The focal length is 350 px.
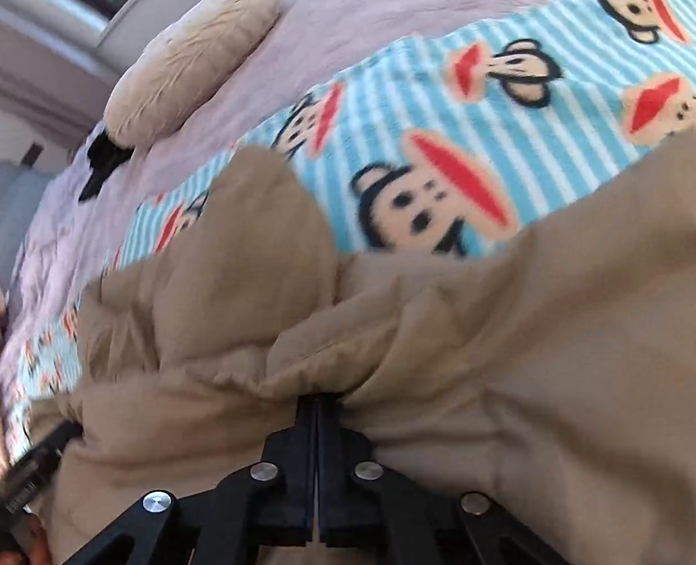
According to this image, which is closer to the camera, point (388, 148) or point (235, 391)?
point (235, 391)

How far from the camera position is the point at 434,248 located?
0.146 m

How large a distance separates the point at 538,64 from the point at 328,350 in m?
0.194

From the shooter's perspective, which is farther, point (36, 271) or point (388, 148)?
point (36, 271)

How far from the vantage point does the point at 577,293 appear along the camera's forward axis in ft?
0.295

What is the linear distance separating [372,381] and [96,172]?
2.842 ft

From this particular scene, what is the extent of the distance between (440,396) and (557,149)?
0.405 feet

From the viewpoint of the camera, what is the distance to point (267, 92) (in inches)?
11.45

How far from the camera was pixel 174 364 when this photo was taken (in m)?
0.125

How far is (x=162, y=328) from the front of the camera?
0.429ft

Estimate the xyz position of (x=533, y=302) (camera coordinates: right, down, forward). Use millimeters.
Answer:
(58, 5, 96)

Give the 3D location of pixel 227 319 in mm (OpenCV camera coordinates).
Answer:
(-43, 13, 119)

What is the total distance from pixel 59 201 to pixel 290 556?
1314 millimetres

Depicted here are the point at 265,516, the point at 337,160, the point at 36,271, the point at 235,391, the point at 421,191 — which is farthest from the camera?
the point at 36,271

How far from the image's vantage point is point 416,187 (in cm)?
16.1

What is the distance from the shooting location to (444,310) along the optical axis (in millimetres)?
102

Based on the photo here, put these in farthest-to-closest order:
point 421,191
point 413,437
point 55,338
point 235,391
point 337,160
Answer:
point 55,338 > point 337,160 > point 421,191 > point 235,391 > point 413,437

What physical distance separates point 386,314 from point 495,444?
53 millimetres

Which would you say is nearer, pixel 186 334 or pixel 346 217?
pixel 186 334

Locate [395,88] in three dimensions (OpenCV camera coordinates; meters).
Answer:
(0.032, -0.124, 0.193)

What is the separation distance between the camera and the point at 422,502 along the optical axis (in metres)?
0.061

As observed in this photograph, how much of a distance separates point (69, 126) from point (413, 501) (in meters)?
2.299

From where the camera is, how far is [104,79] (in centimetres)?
115.6
